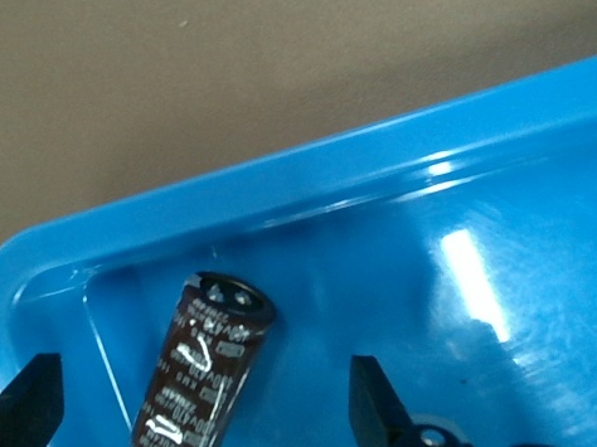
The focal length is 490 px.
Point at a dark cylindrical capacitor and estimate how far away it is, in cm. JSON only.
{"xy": [200, 375], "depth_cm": 14.2}
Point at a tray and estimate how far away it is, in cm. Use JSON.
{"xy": [334, 160], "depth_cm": 12.2}
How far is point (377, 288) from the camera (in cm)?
15.6
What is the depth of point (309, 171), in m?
0.124
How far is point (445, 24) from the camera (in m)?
0.140
